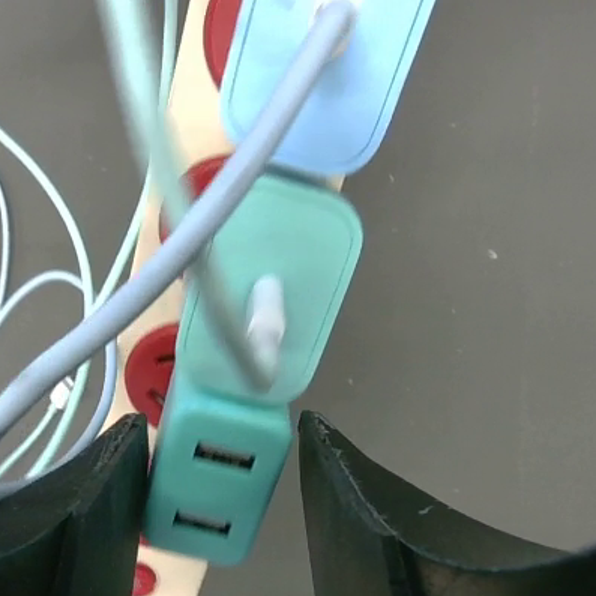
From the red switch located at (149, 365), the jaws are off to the right as seen in the photo.
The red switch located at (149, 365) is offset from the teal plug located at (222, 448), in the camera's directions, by 2cm to the left, 2cm up and 4cm forward.
